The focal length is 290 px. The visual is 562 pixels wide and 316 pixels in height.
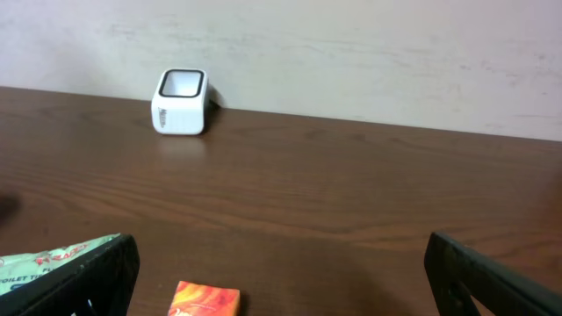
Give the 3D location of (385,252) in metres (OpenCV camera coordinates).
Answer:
(0.114, 0.101, 0.300)

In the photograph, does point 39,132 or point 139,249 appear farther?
point 39,132

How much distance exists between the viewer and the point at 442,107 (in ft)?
1.813

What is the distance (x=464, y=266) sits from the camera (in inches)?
3.01

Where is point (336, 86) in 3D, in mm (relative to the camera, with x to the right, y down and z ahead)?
(114, -138, 559)

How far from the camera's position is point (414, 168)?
0.445 m

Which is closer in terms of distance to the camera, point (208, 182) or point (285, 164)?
point (208, 182)

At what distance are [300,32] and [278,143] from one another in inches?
8.28

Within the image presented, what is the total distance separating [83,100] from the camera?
0.603 m

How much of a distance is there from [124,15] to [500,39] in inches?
27.02

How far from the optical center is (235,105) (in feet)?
1.994

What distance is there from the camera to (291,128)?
0.542 meters

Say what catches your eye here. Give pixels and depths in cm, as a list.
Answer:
- wall (350,44): 51.8 cm

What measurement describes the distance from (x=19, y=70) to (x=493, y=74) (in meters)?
0.980

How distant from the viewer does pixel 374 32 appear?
50.2cm

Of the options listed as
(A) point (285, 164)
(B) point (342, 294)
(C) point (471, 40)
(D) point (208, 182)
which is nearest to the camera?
(B) point (342, 294)

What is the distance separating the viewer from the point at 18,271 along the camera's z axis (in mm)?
232

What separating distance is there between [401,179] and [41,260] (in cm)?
42.6
